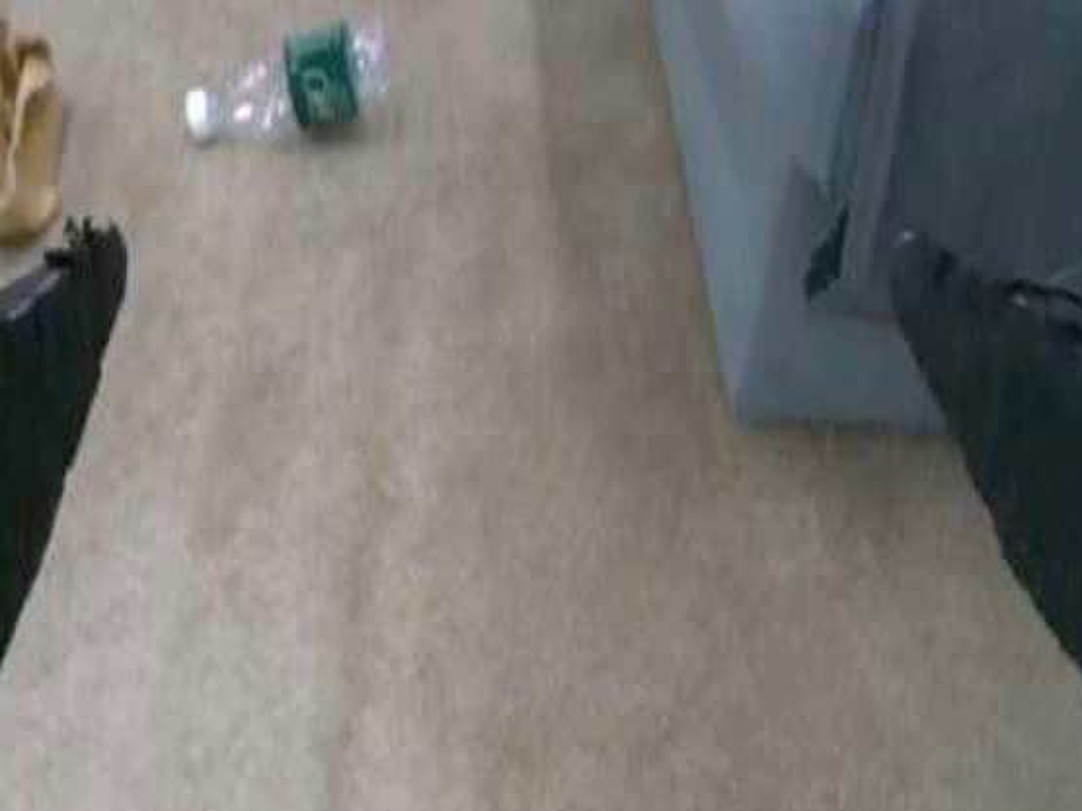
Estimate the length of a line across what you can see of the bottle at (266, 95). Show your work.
Real size ≈ 17.3 cm
Endpoints: (186, 119), (384, 61)
Size in the image = sqrt((384 - 186)^2 + (119 - 61)^2) = 206 px
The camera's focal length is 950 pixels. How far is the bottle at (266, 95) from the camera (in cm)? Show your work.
Depth = focal length * real size / size in the image = 950 * 17.3 / 206 = 79.8 cm
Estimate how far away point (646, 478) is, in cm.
61.5
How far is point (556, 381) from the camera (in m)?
0.66
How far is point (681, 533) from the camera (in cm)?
59.1
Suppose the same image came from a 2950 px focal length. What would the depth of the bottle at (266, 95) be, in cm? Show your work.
Depth = focal length * real size / size in the image = 2950 * 17.3 / 206 = 247.7 cm
